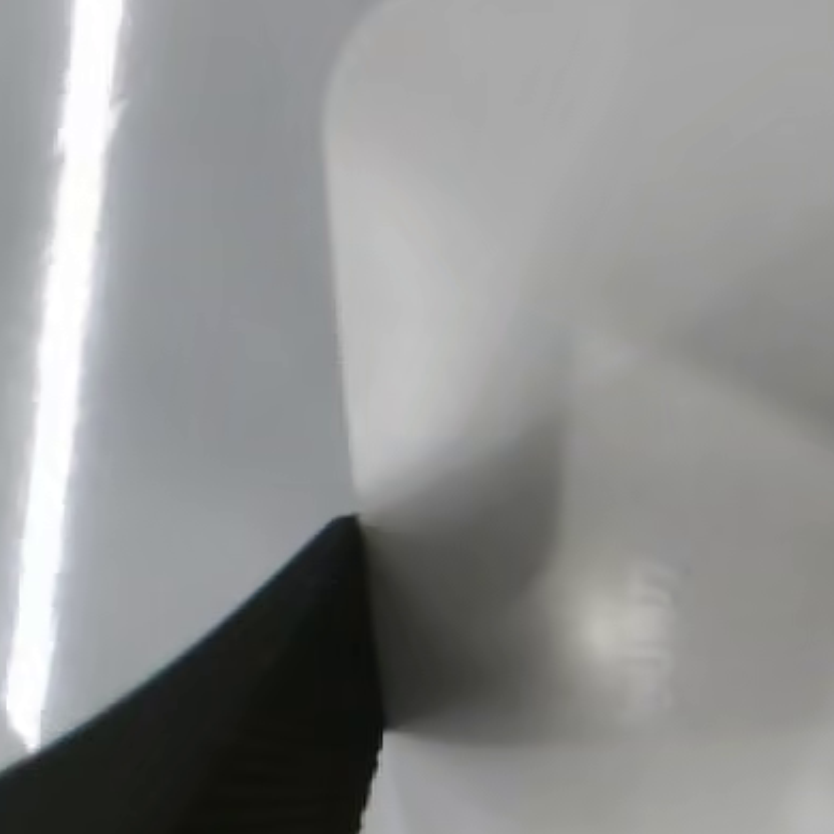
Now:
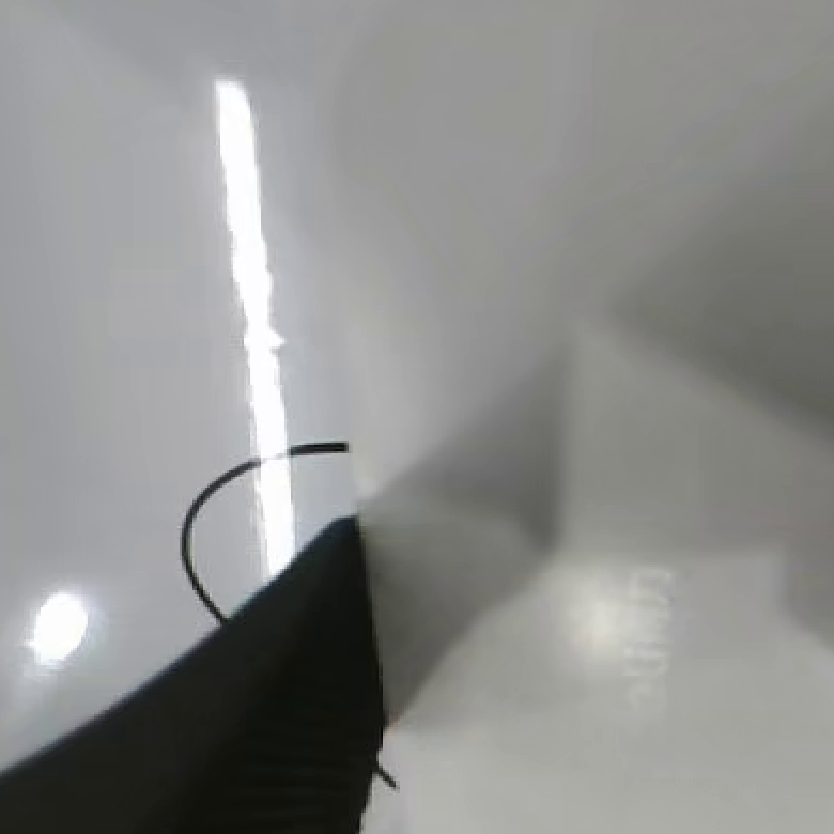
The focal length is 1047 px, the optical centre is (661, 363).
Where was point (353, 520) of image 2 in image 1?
on the gripper
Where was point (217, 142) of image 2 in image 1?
out of view
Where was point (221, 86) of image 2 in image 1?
out of view
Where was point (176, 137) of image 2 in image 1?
out of view
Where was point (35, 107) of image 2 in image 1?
out of view
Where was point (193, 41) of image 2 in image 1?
out of view
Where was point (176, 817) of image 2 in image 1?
on the gripper
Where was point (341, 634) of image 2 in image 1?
on the gripper
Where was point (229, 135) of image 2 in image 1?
out of view
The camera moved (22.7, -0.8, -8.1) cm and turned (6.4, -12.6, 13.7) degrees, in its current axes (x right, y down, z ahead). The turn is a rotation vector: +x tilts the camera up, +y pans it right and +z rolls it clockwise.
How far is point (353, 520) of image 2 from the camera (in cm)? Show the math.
Same point in image 1: it moves with the camera, so can't triangulate
Depth ≈ 11.4 cm
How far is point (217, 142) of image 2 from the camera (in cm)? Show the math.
Same point in image 1: out of view, so can't triangulate
Depth ≈ 16.1 cm
